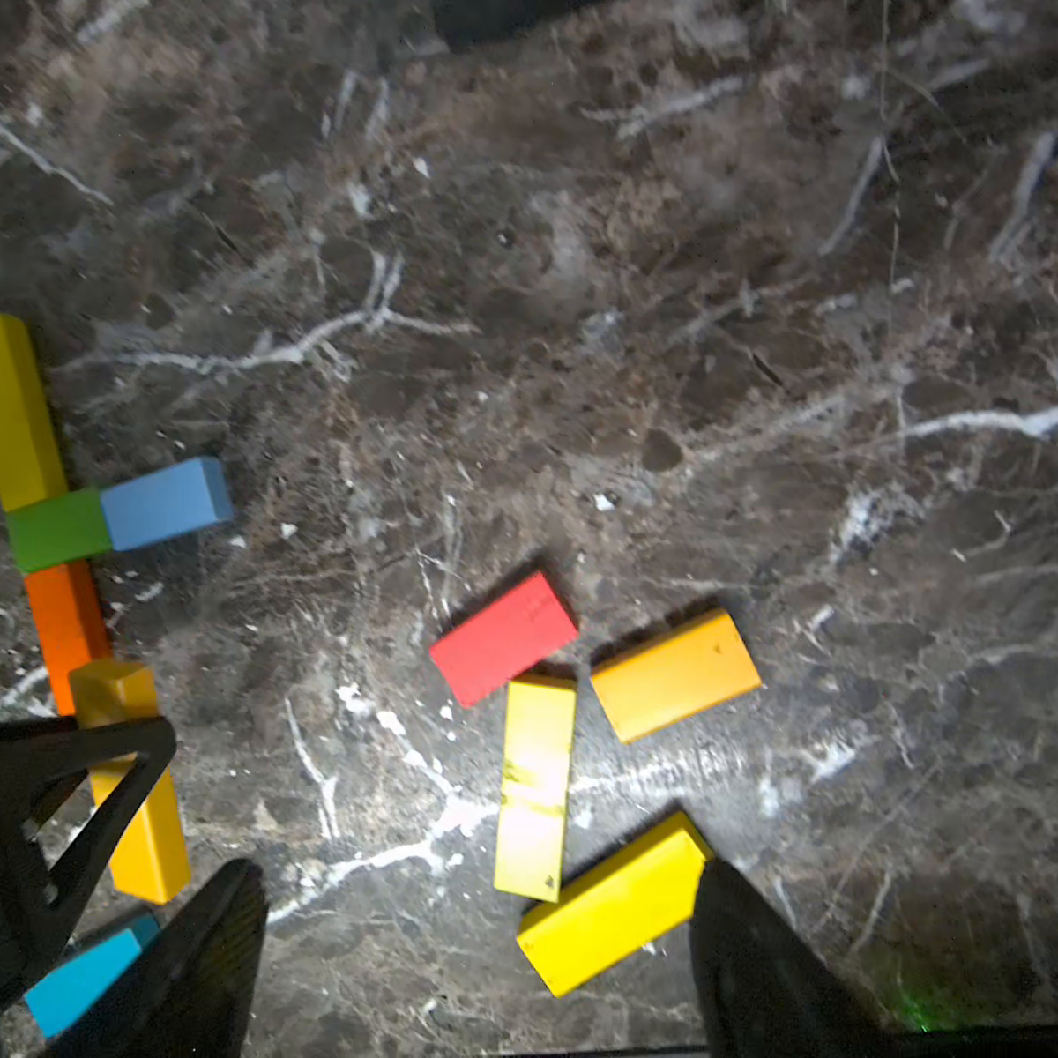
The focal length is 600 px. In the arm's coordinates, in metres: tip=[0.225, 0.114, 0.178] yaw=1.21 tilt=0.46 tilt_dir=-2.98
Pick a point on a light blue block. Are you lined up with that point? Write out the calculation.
Light blue block: at (166, 504)
Where the gripper would land: (567, 646)
Offset right in the image ≈ -0.190 m
Offset up in the image ≈ 0.053 m
Image right, in the arm's axes = (cos(yaw), sin(yaw)) = (cos(1.21), sin(1.21)) = (0.353, 0.936)
Image up, in the arm's axes = (-sin(yaw), cos(yaw)) = (-0.936, 0.353)
Move = offset right × image right + offset up × image up = -0.190 × (0.353, 0.936) + 0.053 × (-0.936, 0.353) = (-0.117, -0.159) m
Target = tip + move = (0.225, 0.114) + (-0.117, -0.159) = (0.108, -0.045) m
Distance to move = √((-0.117)² + (-0.159)²) = 0.197 m
Lined up (within 0.02 m)? 0.197 ≥ 0.02, so no
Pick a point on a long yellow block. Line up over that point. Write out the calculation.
Long yellow block: at (630, 897)
Where the gripper would land: (567, 646)
Offset right in the image ≈ 0.028 m
Offset up in the image ≈ -0.100 m
Image right, in the arm's axes = (cos(yaw), sin(yaw)) = (cos(1.21), sin(1.21)) = (0.353, 0.936)
Image up, in the arm's axes = (-sin(yaw), cos(yaw)) = (-0.936, 0.353)
Move = offset right × image right + offset up × image up = 0.028 × (0.353, 0.936) + (-0.100) × (-0.936, 0.353) = (0.103, -0.009) m
Target = tip + move = (0.225, 0.114) + (0.103, -0.009) = (0.328, 0.105) m
Distance to move = √(0.103² + (-0.009)²) = 0.103 m
Already lined up (within 0.02 m)? 0.103 ≥ 0.02, so no
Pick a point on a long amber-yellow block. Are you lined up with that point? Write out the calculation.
Long amber-yellow block: at (542, 699)
Where the gripper would land: (567, 646)
Offset right in the image ≈ -0.010 m
Offset up in the image ≈ -0.022 m
Image right, in the arm's axes = (cos(yaw), sin(yaw)) = (cos(1.21), sin(1.21)) = (0.353, 0.936)
Image up, in the arm's axes = (-sin(yaw), cos(yaw)) = (-0.936, 0.353)
Move = offset right × image right + offset up × image up = -0.010 × (0.353, 0.936) + (-0.022) × (-0.936, 0.353) = (0.017, -0.017) m
Target = tip + move = (0.225, 0.114) + (0.017, -0.017) = (0.242, 0.097) m
Distance to move = √(0.017² + (-0.017)²) = 0.024 m
Lined up (within 0.02 m)? 0.024 ≥ 0.02, so no
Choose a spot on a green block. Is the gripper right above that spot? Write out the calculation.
Green block: at (60, 531)
Where the gripper would land: (567, 646)
Offset right in the image ≈ -0.253 m
Offset up in the image ≈ 0.040 m
Image right, in the arm's axes = (cos(yaw), sin(yaw)) = (cos(1.21), sin(1.21)) = (0.353, 0.936)
Image up, in the arm's axes = (-sin(yaw), cos(yaw)) = (-0.936, 0.353)
Move = offset right × image right + offset up × image up = -0.253 × (0.353, 0.936) + 0.040 × (-0.936, 0.353) = (-0.127, -0.223) m
Target = tip + move = (0.225, 0.114) + (-0.127, -0.223) = (0.098, -0.109) m
Distance to move = √((-0.127)² + (-0.223)²) = 0.257 m
Lined up (within 0.02 m)? 0.257 ≥ 0.02, so no
